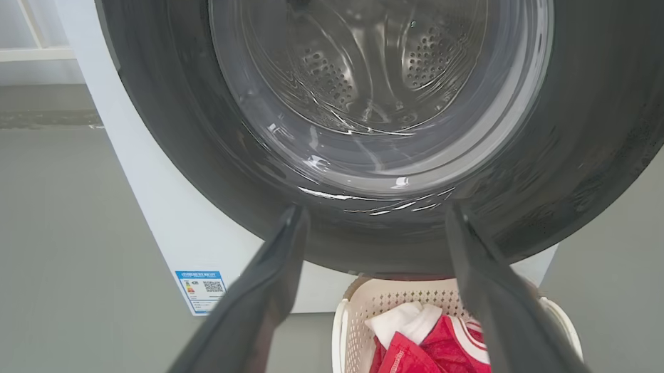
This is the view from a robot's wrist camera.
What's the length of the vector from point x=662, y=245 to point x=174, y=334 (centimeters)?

About 107.8 centimeters

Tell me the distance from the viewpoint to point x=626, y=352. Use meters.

About 0.532 meters

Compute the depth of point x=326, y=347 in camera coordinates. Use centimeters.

About 55.0 centimeters

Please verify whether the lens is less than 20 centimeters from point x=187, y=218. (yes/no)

No

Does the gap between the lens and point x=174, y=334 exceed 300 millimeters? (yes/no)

Yes

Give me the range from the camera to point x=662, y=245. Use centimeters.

About 74.0 centimeters

